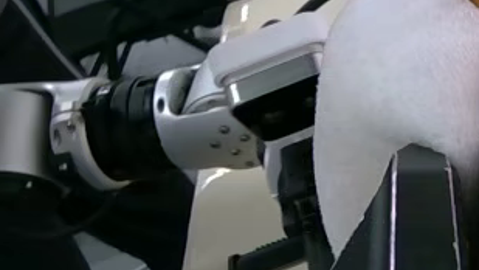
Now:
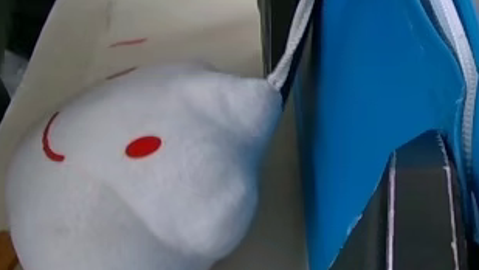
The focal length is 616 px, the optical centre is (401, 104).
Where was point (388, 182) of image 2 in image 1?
on the gripper
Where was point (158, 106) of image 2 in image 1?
out of view
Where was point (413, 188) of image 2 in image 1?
on the gripper
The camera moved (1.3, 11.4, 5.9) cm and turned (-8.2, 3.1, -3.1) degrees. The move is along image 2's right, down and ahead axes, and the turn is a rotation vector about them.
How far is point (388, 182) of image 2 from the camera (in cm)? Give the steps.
Same point in image 1: it moves with the camera, so can't triangulate
Estimated depth ≈ 7.4 cm
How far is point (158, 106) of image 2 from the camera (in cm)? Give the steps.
Same point in image 1: out of view, so can't triangulate
Estimated depth ≈ 13.8 cm
